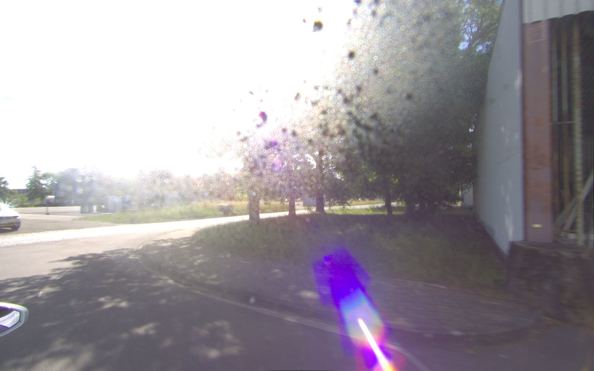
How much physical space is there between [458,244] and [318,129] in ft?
17.8

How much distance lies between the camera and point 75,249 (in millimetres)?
9606

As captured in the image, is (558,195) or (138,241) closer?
(558,195)

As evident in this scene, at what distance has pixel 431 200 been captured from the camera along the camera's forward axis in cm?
1502

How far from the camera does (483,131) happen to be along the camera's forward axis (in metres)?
11.4

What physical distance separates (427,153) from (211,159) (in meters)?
10.6

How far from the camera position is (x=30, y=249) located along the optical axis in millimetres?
9664

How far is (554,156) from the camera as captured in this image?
4.48 m

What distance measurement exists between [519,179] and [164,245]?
9.37 m

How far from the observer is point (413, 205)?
1445 cm

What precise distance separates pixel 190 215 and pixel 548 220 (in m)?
25.6

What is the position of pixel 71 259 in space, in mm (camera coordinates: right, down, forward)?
(-5915, 1711, 7950)

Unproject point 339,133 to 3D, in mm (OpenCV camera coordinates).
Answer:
(1426, -1875, 10328)

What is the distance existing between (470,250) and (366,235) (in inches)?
116

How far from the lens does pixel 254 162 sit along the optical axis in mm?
14533

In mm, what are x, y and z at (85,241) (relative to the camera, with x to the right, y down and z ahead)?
(-8039, 1852, 11517)

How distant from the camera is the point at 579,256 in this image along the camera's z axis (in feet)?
11.4

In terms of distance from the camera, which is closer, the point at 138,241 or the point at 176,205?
the point at 138,241

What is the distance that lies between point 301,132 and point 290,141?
1.69 ft

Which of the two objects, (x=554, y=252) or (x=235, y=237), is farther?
(x=235, y=237)

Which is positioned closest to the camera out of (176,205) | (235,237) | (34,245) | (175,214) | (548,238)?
(548,238)

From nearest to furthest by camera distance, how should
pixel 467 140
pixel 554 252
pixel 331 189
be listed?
1. pixel 554 252
2. pixel 467 140
3. pixel 331 189

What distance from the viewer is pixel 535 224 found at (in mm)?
4512
